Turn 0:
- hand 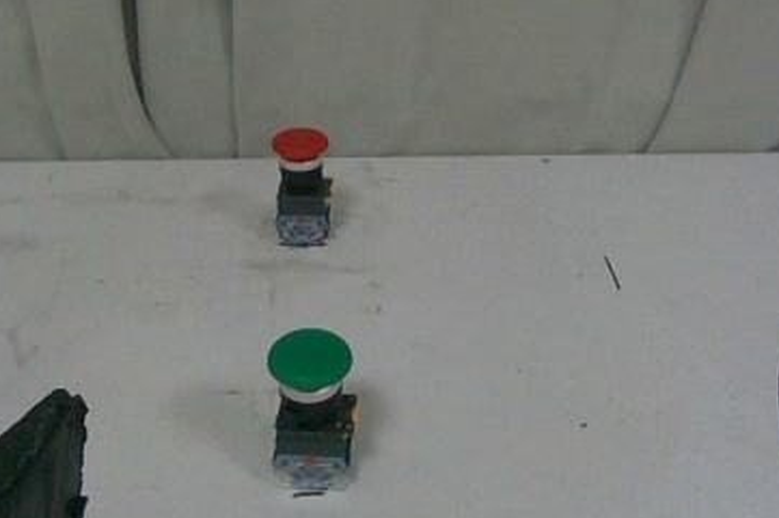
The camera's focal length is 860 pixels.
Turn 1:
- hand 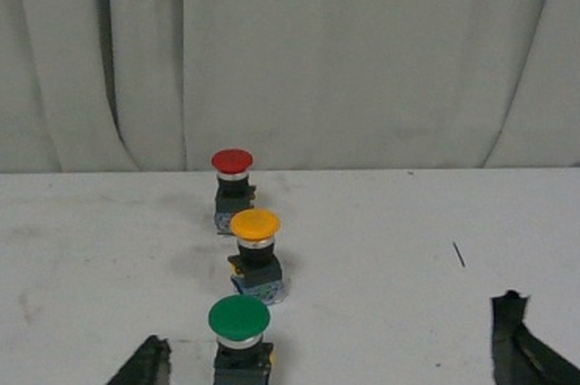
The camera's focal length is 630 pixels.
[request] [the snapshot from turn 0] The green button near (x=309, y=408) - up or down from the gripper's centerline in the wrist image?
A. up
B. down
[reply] B. down
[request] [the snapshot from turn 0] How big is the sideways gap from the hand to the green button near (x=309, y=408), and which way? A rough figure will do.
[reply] Left: 2 centimetres
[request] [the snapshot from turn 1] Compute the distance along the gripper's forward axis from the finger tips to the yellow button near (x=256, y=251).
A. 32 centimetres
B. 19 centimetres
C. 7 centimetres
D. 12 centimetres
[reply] A. 32 centimetres
